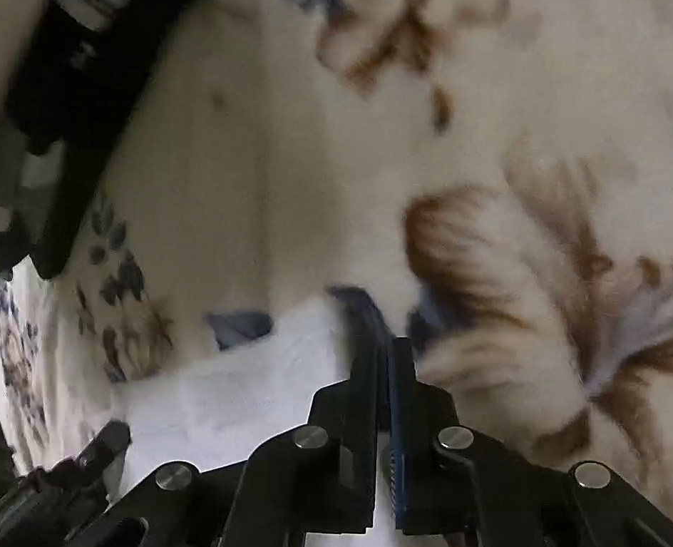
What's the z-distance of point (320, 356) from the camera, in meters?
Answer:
The depth is 0.174m.
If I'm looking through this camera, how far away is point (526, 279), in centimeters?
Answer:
Somewhere near 12.5cm.
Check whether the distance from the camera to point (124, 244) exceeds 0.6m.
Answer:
No.
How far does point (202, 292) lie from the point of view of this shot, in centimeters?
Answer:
Roughly 21.4cm from the viewpoint.
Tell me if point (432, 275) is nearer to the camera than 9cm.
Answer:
No.
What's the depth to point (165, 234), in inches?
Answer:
Roughly 9.0in from the viewpoint.
